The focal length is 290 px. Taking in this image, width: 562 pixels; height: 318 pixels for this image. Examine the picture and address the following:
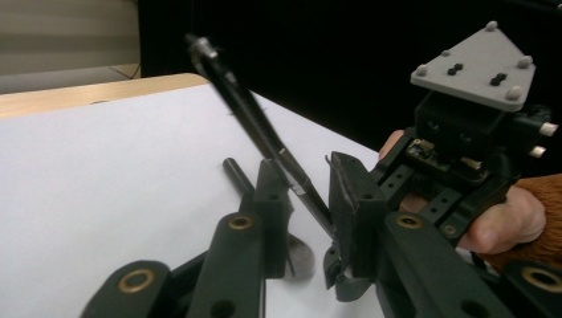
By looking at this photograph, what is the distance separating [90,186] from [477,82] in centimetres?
31.2

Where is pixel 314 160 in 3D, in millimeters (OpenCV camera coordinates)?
(48, 3, 421)

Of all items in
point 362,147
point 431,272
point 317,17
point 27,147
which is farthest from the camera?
point 317,17

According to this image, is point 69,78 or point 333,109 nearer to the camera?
point 333,109

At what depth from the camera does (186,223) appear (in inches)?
10.25

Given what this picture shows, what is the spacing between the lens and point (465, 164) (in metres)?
0.18

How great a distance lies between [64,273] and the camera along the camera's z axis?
0.639ft

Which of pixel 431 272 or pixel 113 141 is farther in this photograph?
pixel 113 141

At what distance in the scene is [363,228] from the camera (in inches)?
3.09

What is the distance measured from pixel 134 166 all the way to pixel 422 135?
0.28 meters

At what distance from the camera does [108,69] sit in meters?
1.64

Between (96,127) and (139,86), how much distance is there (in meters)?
0.20

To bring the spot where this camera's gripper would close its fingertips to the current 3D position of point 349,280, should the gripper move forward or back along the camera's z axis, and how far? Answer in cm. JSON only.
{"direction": "forward", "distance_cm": 3.1}

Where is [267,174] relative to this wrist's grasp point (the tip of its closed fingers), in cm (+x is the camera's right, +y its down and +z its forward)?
(-1.4, -0.3, -2.2)

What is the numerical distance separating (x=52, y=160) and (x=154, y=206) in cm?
11.4

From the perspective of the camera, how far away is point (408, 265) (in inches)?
2.35

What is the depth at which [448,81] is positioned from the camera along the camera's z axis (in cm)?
16.0

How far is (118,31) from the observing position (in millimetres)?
1473

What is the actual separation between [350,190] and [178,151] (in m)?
0.30

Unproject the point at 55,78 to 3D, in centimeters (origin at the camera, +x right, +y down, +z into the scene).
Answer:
(-109.6, -38.9, 137.9)

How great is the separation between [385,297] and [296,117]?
1.562 feet

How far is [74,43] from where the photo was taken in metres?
1.33

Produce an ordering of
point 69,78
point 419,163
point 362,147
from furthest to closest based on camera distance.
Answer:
point 69,78 → point 362,147 → point 419,163

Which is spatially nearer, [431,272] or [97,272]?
[431,272]

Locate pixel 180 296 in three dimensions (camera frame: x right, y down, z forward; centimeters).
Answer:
(-2.3, 3.1, 6.4)

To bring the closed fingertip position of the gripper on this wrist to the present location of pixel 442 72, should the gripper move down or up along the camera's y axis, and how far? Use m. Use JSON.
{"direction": "up", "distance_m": 0.058}

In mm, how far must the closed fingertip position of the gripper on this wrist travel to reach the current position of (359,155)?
379
